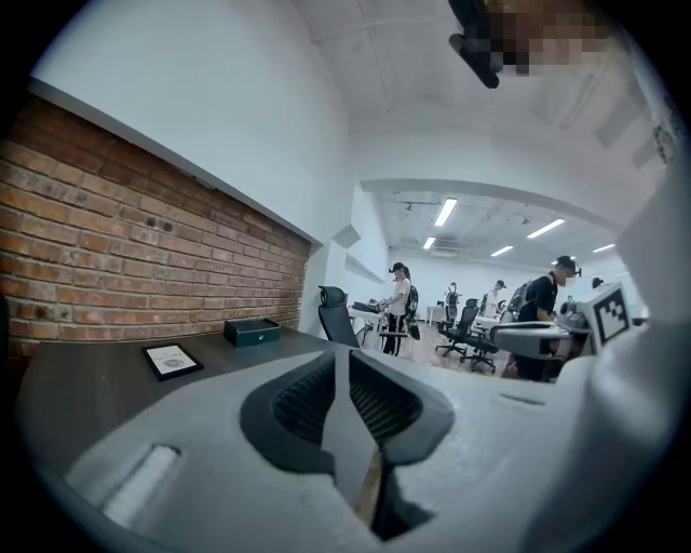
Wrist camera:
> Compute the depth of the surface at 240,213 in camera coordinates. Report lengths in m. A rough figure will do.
about 0.7 m
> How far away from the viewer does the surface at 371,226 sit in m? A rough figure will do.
about 3.1 m
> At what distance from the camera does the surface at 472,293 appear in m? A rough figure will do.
about 4.7 m
